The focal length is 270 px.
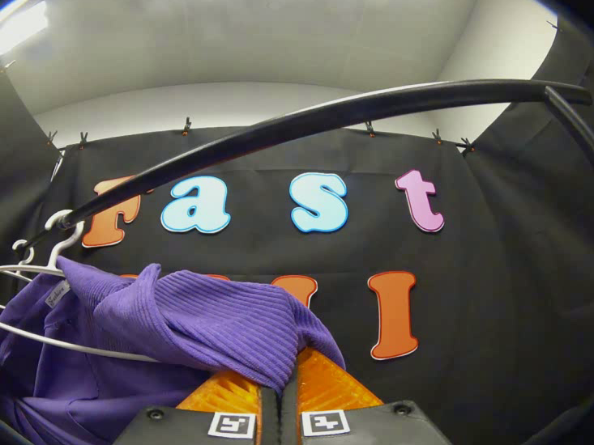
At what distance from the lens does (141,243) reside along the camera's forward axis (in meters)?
0.729

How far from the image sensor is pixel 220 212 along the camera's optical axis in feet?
2.707

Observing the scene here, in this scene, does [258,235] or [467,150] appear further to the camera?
[467,150]

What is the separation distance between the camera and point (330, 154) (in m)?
1.036

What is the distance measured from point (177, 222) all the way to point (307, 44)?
75.90 inches

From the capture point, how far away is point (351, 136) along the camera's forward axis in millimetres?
1125

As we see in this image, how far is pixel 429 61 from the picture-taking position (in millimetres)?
1694

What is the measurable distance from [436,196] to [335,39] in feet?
5.529

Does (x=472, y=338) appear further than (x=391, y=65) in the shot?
No

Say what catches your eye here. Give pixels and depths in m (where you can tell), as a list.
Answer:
- black rail [337, 112]: 0.144 m
- sweater [207, 323]
- white hanger [28, 335]

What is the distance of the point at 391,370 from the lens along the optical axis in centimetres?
62.1

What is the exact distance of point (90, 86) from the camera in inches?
59.85

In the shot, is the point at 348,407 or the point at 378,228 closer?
the point at 348,407

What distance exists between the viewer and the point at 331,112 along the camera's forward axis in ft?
0.473

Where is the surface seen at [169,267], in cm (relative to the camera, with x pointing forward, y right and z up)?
(70.3, -38.2, -15.4)

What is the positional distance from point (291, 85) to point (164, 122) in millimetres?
1082

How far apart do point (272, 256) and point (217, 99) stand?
1487 millimetres

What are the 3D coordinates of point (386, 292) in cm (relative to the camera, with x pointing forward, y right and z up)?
(75.1, 28.5, -24.6)
